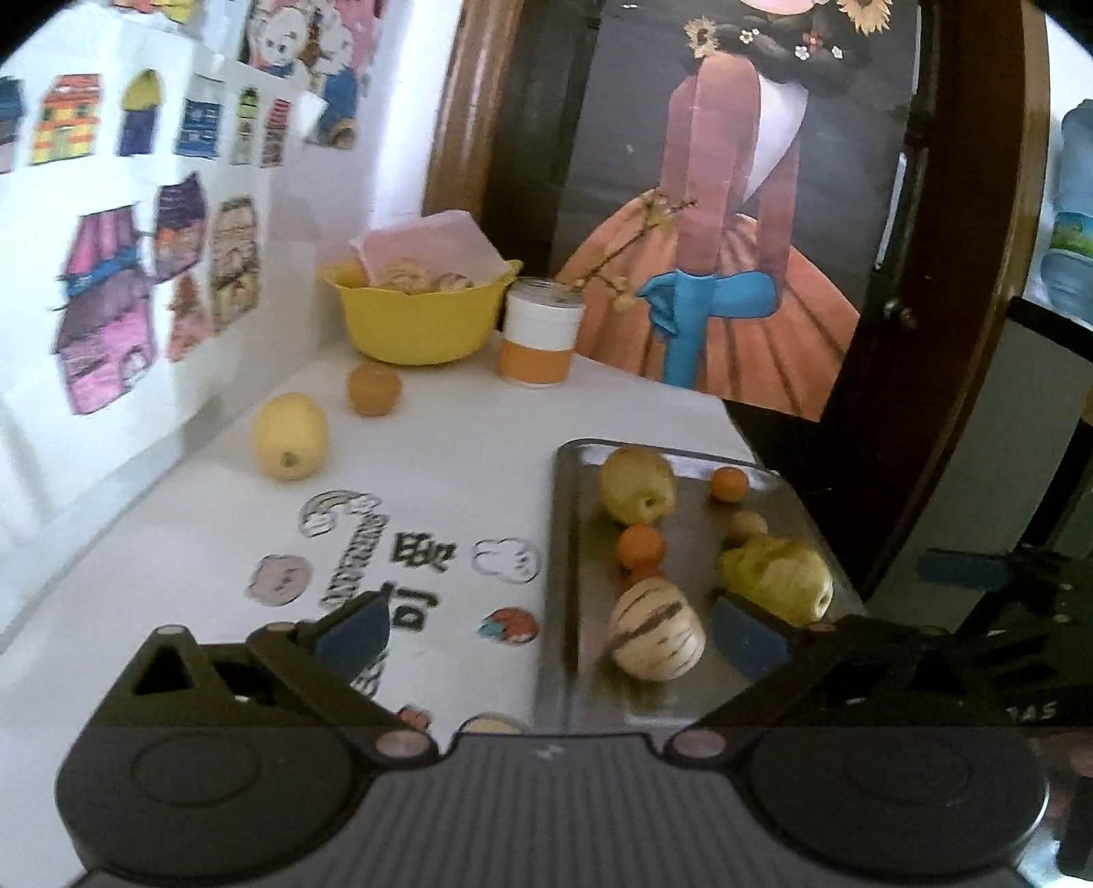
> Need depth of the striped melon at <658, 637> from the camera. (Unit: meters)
It's roughly 0.211 m from the lens.
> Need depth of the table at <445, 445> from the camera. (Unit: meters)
It's roughly 0.396 m from the lens.
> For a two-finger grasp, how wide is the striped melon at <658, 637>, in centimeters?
Just about 4.4 cm.
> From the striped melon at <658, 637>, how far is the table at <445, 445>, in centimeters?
About 24.6 cm apart.
